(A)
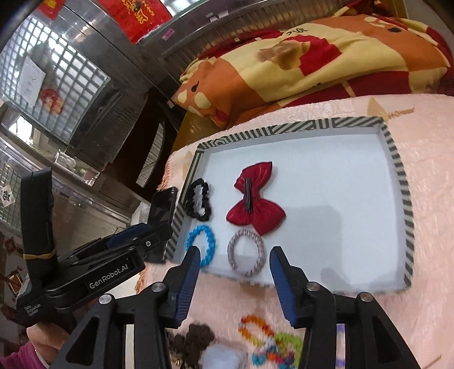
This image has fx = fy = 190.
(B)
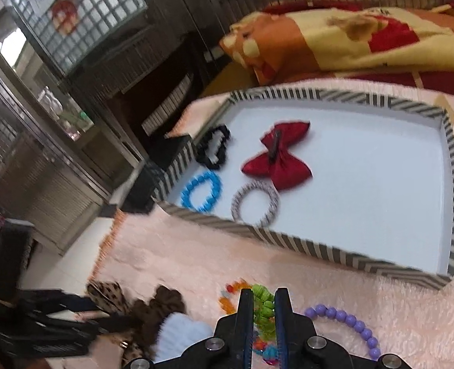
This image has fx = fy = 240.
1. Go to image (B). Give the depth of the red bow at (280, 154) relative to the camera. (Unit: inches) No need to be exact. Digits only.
11
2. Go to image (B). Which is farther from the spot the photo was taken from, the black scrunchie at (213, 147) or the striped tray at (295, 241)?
black scrunchie
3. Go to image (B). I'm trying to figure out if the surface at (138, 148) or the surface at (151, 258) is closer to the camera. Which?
surface at (151, 258)
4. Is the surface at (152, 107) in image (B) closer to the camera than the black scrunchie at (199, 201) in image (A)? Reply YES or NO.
NO
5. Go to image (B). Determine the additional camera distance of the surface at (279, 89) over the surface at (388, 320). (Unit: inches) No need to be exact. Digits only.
8
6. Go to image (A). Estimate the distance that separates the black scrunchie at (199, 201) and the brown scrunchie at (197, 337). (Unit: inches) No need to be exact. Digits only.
9
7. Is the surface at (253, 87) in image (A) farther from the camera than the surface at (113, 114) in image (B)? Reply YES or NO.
NO
